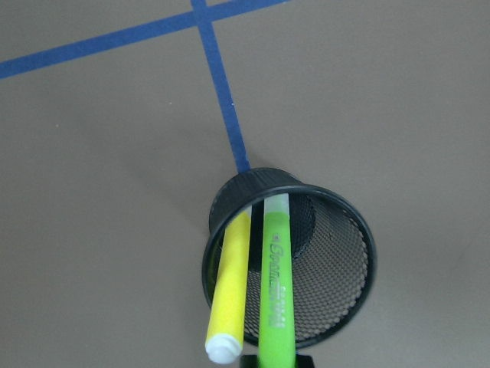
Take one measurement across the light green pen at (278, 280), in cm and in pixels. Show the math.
True size ≈ 1.5 cm
Endpoints: (261, 280), (292, 280)
Apparent size = 292 − 261 = 31 px
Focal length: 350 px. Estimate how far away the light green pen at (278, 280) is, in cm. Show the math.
Distance from the camera = focal length × true size / apparent size = 350 × 1.5 / 31 = 16.9 cm
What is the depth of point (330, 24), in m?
0.253
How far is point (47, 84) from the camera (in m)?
0.241
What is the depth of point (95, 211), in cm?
25.9
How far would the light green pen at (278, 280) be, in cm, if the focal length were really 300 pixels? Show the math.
Distance from the camera = focal length × true size / apparent size = 300 × 1.5 / 31 = 14.5 cm
